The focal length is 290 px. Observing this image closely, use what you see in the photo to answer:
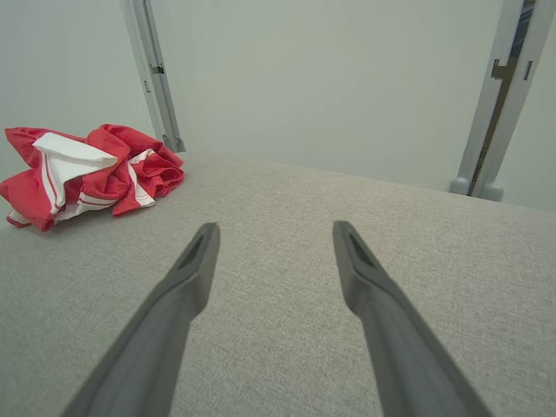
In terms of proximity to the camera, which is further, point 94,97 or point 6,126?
point 94,97

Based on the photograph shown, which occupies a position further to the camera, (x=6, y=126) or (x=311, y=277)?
(x=6, y=126)

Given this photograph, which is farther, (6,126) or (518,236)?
(6,126)

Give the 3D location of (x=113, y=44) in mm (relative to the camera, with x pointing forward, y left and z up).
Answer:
(799, 478, 478)

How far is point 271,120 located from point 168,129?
48.2 cm

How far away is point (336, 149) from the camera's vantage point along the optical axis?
2.739 ft

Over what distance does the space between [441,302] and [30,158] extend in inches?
22.15

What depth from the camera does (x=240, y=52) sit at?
2.760ft

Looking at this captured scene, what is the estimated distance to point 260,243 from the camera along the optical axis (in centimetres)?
30.7

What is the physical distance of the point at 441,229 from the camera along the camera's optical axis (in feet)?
1.040

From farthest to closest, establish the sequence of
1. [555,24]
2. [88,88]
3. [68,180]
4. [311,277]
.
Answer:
[88,88] > [555,24] > [68,180] > [311,277]

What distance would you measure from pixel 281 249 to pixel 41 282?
25.6 centimetres

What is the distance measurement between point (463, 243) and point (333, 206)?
5.57 inches

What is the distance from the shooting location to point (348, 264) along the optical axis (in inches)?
3.52

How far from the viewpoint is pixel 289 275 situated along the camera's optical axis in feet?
0.872

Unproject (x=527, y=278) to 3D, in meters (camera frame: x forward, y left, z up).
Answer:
(0.250, -0.217, -0.061)

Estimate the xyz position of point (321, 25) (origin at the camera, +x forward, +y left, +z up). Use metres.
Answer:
(0.702, -0.107, 0.449)

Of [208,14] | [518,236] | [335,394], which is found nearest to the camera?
[335,394]

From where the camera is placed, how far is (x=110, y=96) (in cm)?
82.9

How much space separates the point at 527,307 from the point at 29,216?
0.520 m

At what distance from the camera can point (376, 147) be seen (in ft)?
2.542

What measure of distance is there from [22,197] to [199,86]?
2.483ft

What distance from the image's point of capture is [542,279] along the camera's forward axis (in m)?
0.249
